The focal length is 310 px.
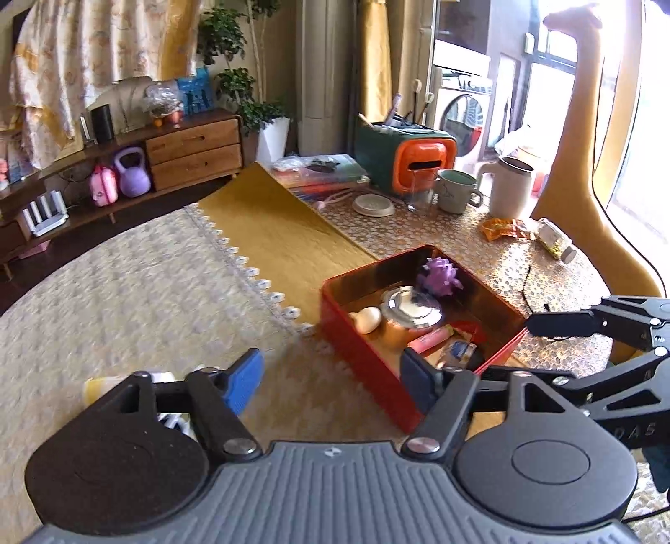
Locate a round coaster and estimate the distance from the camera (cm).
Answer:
[372, 205], 61.7 cm

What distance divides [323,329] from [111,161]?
5.379 ft

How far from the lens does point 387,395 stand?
0.916 ft

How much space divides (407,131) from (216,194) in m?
0.428

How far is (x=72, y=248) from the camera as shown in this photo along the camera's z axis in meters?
1.291

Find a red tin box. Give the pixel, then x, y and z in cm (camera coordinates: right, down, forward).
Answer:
[369, 356], at (3.5, 7.3, 28.7)

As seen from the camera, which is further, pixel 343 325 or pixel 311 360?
pixel 311 360

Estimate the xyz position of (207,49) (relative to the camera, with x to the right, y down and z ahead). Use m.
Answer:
(-0.666, -1.226, 1.244)

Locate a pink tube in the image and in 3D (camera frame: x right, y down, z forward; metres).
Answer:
(429, 337), at (0.111, 0.067, 0.341)

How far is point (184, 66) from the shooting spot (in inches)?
49.31

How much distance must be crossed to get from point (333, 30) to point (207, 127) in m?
0.874

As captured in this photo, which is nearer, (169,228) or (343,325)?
(343,325)

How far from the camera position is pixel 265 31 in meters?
1.336

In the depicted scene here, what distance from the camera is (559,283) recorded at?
0.463 meters

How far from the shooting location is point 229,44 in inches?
49.43

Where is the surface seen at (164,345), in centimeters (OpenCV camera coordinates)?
(-21.0, 8.4, 34.8)

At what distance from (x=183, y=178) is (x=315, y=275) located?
137.7cm

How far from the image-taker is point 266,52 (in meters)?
1.429

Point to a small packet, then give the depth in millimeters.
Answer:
(458, 350), 324 millimeters

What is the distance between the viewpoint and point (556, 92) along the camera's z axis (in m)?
1.859

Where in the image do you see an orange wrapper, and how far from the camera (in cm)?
(505, 229), 55.4 cm

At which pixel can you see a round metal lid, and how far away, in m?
(413,304), 0.370 m

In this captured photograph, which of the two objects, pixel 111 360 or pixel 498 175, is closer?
pixel 111 360
